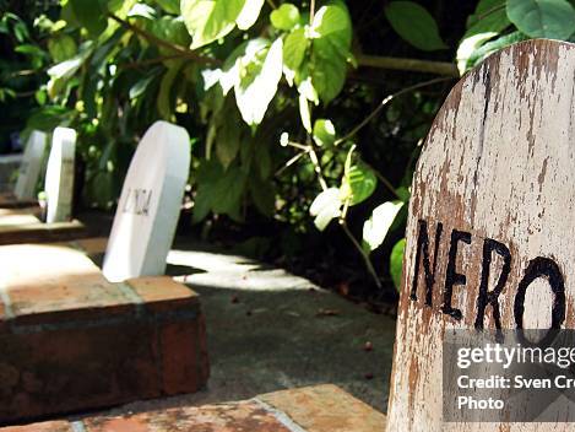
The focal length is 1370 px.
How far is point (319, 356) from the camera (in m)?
1.614
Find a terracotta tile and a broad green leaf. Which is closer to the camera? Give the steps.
Terracotta tile: pixel (332, 417), depth ≈ 109.0 cm
Broad green leaf: pixel (260, 86), depth ≈ 136.9 cm
Depths: 109.0 < 136.9
Closer to the camera: terracotta tile
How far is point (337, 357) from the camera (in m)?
1.611
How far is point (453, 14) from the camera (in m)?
1.801
